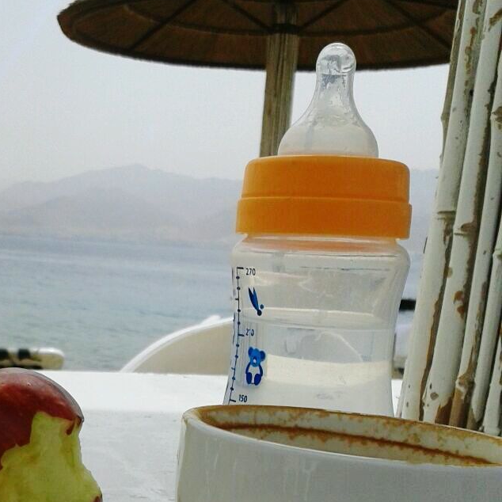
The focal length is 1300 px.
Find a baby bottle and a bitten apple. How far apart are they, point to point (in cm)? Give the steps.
Baby bottle: pixel (318, 260), depth ≈ 48.3 cm
Bitten apple: pixel (1, 484), depth ≈ 37.2 cm
Difference across the image ≈ 13.4 cm
Depth difference = 48.3 - 37.2 = 11.1 cm
Total distance = √(difference across the image² + depth difference²) = √(13.4² + 11.1²) = 17.4 cm
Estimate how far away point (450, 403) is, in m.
0.546
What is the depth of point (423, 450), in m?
0.361
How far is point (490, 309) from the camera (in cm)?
52.4
